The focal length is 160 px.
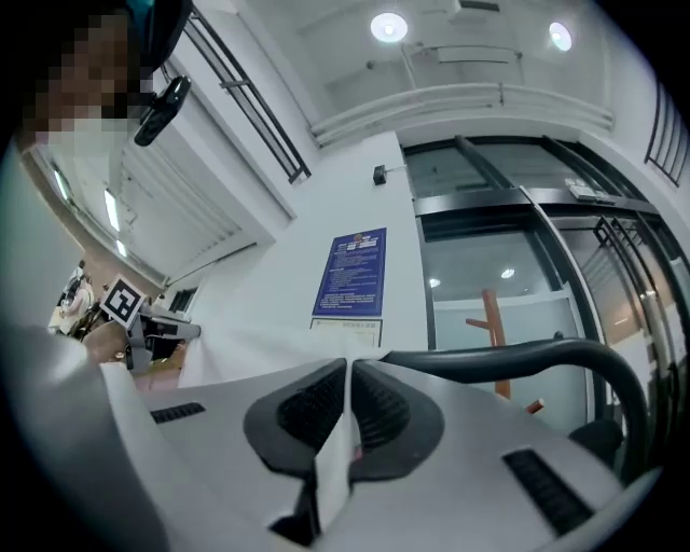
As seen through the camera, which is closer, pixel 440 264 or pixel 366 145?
pixel 440 264

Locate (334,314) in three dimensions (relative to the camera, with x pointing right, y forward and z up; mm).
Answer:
(-59, 628, -142)

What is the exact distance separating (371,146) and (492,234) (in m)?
1.785

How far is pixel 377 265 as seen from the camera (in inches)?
26.40

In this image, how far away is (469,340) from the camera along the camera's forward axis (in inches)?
26.15

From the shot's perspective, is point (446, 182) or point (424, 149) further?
point (424, 149)

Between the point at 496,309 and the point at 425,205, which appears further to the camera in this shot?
the point at 425,205

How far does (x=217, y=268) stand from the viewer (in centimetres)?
164.8

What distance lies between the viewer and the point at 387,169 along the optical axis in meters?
1.161

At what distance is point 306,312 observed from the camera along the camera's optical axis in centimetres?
69.7

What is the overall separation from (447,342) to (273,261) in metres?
1.175

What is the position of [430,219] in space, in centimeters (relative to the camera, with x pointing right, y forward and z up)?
(59.4, 109.0, 43.2)

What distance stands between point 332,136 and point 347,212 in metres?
2.424

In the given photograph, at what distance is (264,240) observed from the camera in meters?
1.272

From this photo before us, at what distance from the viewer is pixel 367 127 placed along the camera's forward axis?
2.080 metres

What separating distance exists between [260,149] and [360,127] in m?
2.037

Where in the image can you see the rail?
(508, 356)

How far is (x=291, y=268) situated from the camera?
929mm
